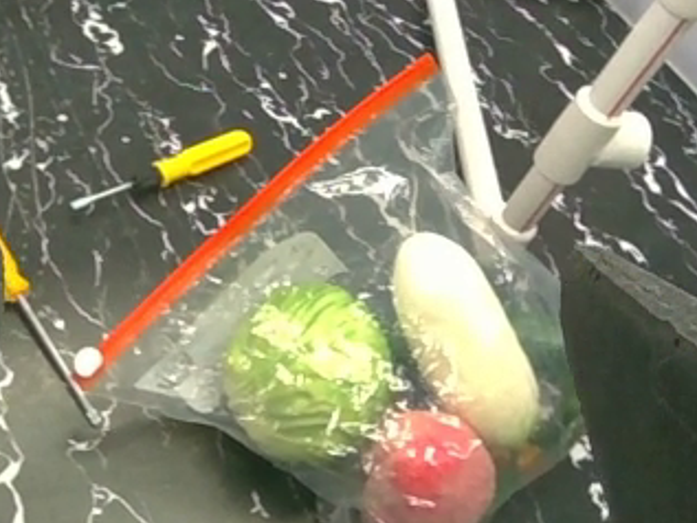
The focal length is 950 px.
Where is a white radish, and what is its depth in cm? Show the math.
Position in the image: (462, 337)
Endpoints: (411, 235), (513, 447)
Span in pixels = sqrt((513 - 411)^2 + (447 - 235)^2) = 235 px
Real span: about 13.1 cm
Distance from the camera = focal length * real span / span in pixels = 950 * 13.1 / 235 = 53.0 cm
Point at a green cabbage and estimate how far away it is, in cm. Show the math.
Position in the image: (306, 352)
Endpoints: (299, 285), (315, 460)
Span in pixels = sqrt((315 - 299)^2 + (460 - 285)^2) = 176 px
Real span: about 9.6 cm
Distance from the camera = focal length * real span / span in pixels = 950 * 9.6 / 176 = 51.8 cm
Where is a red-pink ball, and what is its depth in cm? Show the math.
Position in the image: (429, 486)
Endpoints: (367, 471), (493, 491)
Span in pixels = sqrt((493 - 367)^2 + (491 - 471)^2) = 128 px
Real span: about 7.0 cm
Distance from the camera = focal length * real span / span in pixels = 950 * 7.0 / 128 = 52.0 cm
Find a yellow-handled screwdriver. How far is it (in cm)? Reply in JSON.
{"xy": [203, 157], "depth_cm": 68.7}
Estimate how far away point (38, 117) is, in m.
0.691
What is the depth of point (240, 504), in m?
0.542
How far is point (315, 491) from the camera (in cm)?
52.1
